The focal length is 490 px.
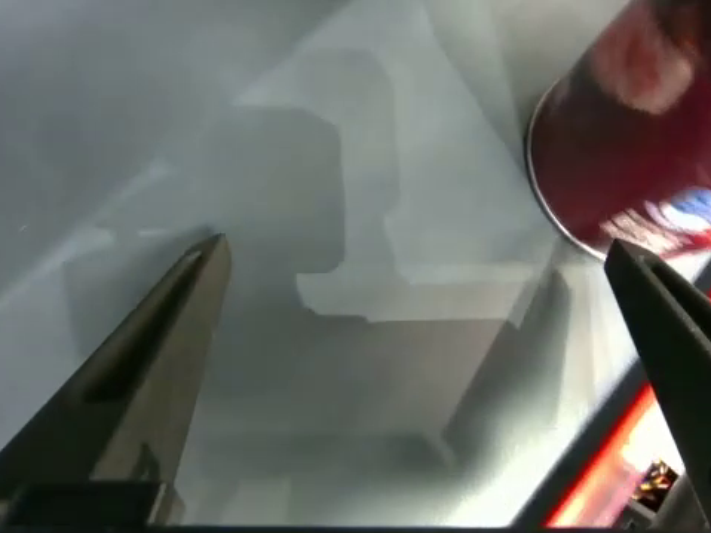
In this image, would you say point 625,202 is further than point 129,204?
No

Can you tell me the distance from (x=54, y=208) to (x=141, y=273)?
0.031m

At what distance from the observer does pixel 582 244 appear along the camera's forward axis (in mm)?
137

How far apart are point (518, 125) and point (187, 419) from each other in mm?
121

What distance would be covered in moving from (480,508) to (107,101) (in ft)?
0.506

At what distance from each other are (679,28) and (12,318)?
165 millimetres

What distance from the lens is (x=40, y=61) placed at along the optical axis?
147mm

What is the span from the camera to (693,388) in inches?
3.38

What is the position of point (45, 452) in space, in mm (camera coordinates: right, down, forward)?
(-44, 26, 70)

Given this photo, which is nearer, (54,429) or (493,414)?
(54,429)

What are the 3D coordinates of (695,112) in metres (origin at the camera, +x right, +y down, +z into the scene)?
(0.062, -0.028, 0.085)

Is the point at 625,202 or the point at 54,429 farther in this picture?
the point at 625,202

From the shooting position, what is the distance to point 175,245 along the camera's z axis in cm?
13.8

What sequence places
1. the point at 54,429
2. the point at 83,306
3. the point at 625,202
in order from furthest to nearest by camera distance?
the point at 83,306, the point at 625,202, the point at 54,429

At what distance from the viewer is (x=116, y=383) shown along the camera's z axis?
8.6cm

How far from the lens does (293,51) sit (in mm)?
150

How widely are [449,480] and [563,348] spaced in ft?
0.158

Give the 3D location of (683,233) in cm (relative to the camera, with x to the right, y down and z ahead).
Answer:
(7.8, -0.8, 11.0)

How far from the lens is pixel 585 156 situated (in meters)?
0.118

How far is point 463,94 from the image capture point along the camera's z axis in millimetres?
148

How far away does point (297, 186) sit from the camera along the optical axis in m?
0.142

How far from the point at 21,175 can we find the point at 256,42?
76 millimetres

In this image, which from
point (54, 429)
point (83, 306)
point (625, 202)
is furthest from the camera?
point (83, 306)
